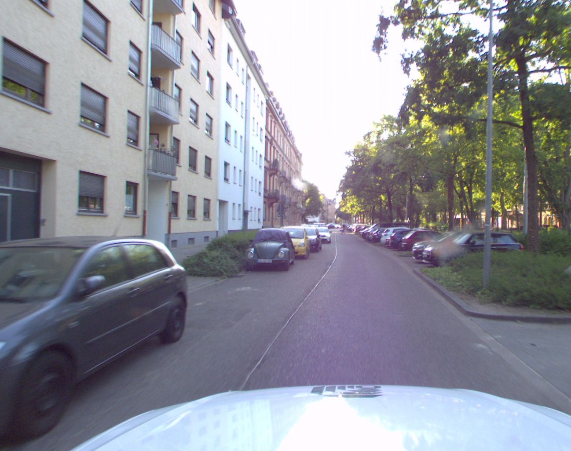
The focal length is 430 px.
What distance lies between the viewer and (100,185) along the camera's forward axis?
15.7 metres

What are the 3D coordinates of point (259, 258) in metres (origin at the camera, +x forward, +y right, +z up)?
(14.84, -0.75, -1.12)

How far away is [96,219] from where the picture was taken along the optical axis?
1535 cm

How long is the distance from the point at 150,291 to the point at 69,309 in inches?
60.1

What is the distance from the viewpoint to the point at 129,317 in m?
4.75

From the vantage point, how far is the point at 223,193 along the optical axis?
106ft

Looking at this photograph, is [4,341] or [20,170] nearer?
[4,341]

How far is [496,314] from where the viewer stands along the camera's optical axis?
259 inches

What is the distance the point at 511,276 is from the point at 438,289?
5.62 feet

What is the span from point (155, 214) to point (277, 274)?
32.1 feet

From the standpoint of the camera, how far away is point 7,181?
11986 mm

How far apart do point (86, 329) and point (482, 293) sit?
740 centimetres

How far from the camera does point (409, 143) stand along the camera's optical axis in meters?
22.3

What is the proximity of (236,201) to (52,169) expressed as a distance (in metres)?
23.5

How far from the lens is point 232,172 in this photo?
3507 cm

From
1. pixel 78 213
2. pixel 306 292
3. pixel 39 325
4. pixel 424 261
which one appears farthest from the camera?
pixel 424 261

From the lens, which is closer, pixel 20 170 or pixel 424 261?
pixel 20 170

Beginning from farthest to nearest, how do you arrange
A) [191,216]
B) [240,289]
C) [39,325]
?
[191,216]
[240,289]
[39,325]

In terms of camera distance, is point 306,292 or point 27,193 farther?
point 27,193

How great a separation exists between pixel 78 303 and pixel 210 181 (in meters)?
25.7

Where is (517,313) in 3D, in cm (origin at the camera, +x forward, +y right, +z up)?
(687, 402, -149)

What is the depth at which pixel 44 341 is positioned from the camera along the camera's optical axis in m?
3.54

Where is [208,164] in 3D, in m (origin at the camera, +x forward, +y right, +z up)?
(29.18, -4.83, 4.00)
